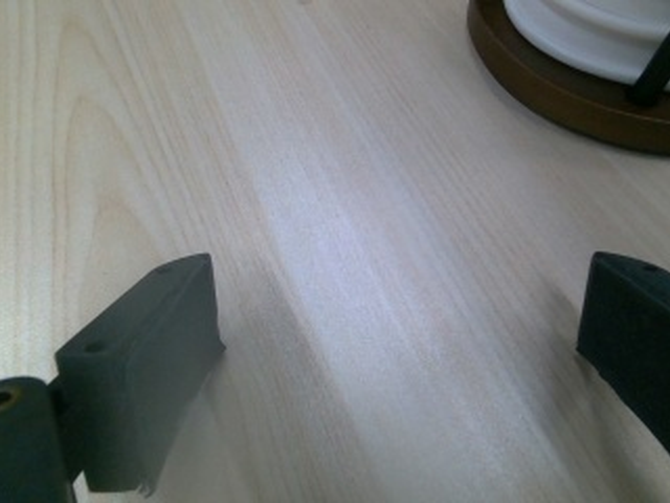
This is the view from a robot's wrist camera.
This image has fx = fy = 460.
depth from camera for point (495, 141)
A rough figure will do.
=> About 13 centimetres
What depth does the camera see point (269, 168) at? A rough figure will do.
=> About 13 centimetres
How far away from the viewer does point (373, 411) sit? A rough figure will do.
=> About 9 centimetres
closest to cam between point (336, 250) and point (447, 478)?
=> Point (447, 478)
What is the distance between the camera and point (430, 26)? A rough figure will do.
=> About 15 centimetres
Check: point (599, 395) nearer than 4.5 centimetres to camera? Reply YES or NO.
=> NO
